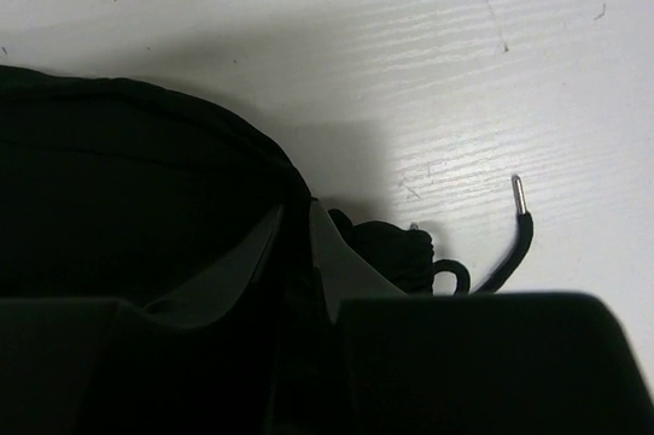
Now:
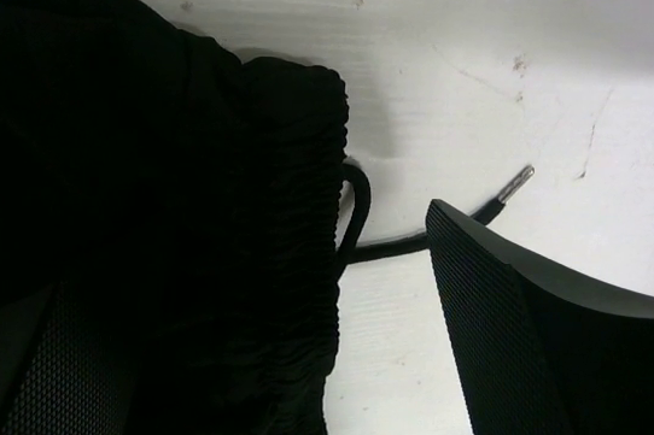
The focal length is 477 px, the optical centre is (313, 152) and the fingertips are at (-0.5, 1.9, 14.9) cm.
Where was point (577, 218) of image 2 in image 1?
[534, 103]
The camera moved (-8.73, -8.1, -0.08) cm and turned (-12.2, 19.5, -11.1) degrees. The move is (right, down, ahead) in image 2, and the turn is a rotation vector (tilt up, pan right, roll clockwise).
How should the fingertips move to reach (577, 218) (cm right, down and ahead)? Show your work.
Same point in image 1: (534, 103)
Lens distortion: small
With the camera's turn undone = (534, 103) rotated by (12.2, -19.5, 11.1) degrees = (377, 33)
Disparity in x = 377 − 577 = -200 px
Pixels from centre = 377 − 313 = 64 px
Depth = (focal length × move right − pixels from centre × move ahead) / disparity = (477 × (-8.73) − 64 × (-0.08)) / (-200) = (-4164.21 − (-5.12)) / (-200) = -4159.09 / (-200) = 20.8 cm
Right of the camera ≈ 11.7 cm
Down from the camera ≈ 2.9 cm
Offset = (right, down, depth) − fingertips = (11.7, 2.9, 20.8) − (-0.5, 1.9, 14.9) = (12.2, 1.0, 5.9) cm
Between the fingers? no
